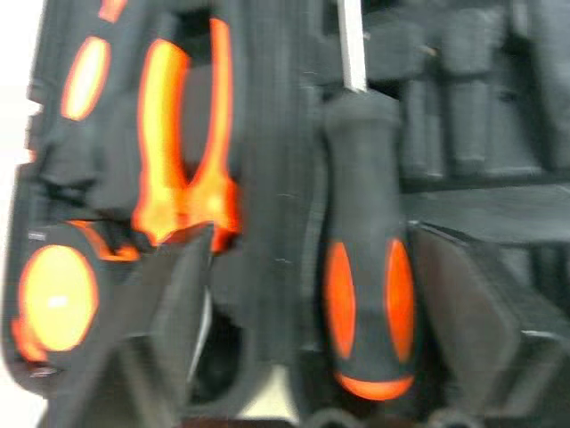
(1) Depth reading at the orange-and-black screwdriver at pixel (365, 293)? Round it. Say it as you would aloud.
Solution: nine centimetres
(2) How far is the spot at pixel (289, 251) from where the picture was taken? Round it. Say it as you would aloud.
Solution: ten centimetres
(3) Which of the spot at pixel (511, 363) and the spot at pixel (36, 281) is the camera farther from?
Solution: the spot at pixel (36, 281)
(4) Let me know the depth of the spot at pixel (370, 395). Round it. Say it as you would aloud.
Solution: nine centimetres
